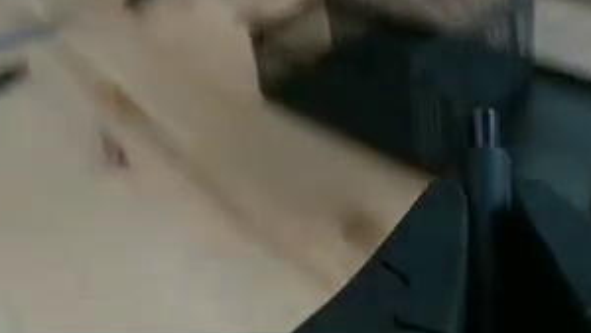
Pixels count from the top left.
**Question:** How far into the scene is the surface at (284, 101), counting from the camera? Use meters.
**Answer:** 0.327 m

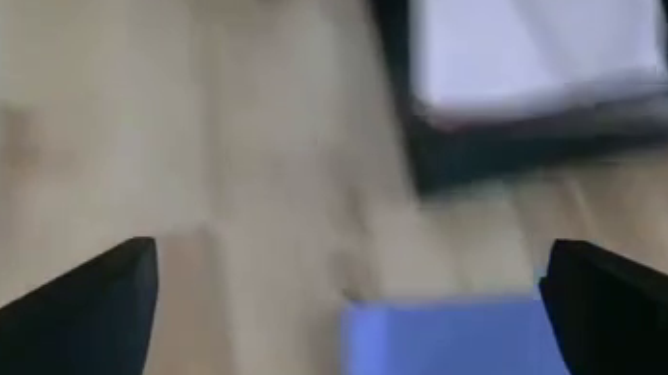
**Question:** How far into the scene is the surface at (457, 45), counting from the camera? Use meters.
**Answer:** 0.215 m

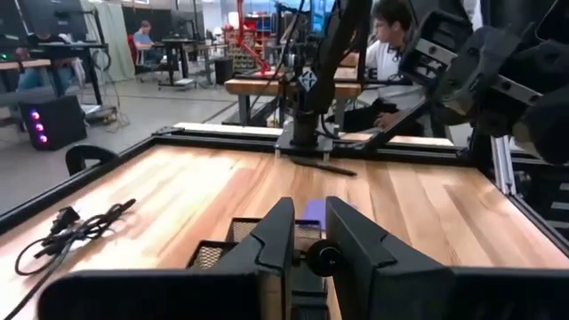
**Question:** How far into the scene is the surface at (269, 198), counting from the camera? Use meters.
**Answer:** 0.480 m

